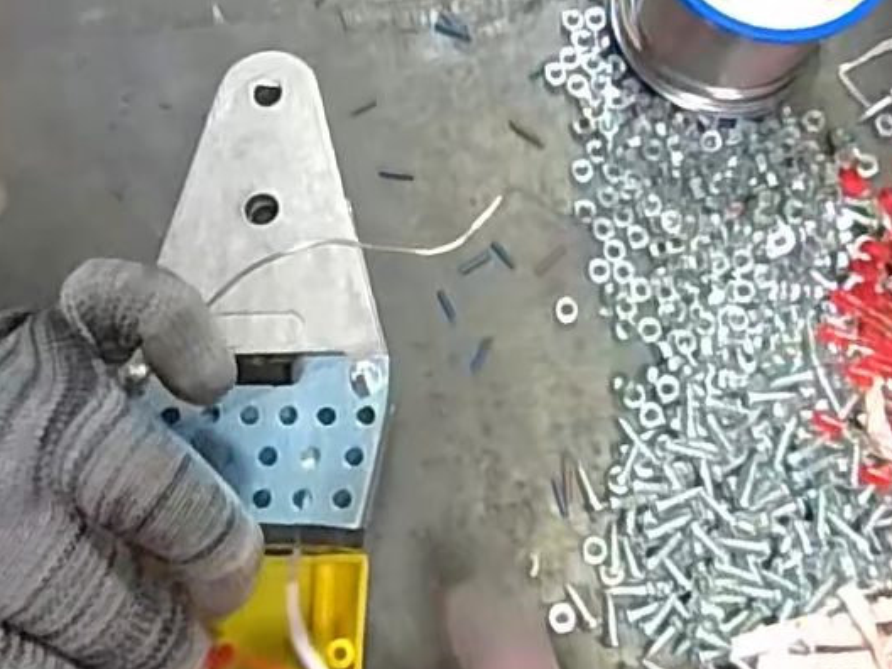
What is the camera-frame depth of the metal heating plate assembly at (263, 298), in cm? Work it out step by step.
Edge pixels: (275, 50), (275, 548)
Real span across the view ≈ 13.5 cm
Span in the image = 548 - 50 = 498 px
Focal length ≈ 1010 px
Depth = focal length · real span / span in the image = 1010 · 13.5 / 498 = 27.4 cm
